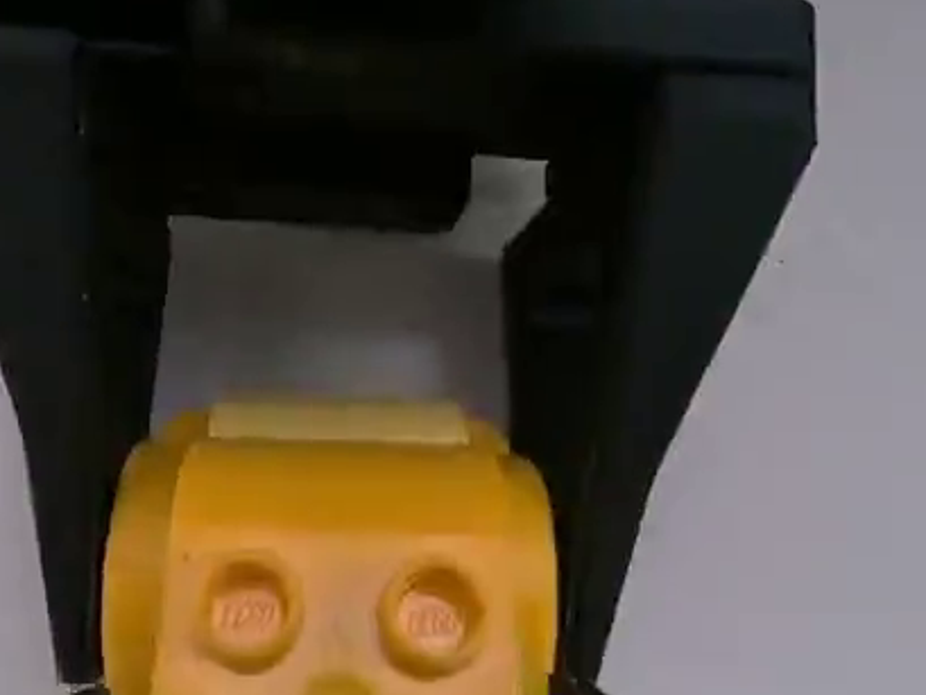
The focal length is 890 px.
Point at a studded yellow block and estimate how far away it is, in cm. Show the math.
Pixel: (340, 619)
Endpoints: (107, 672), (551, 672)
Apparent size = 551 - 107 = 444 px
Physical size: about 4.6 cm
Depth = focal length * physical size / apparent size = 890 * 4.6 / 444 = 9.2 cm
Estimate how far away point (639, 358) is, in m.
0.103
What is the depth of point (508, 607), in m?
0.086
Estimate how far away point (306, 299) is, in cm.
16.3
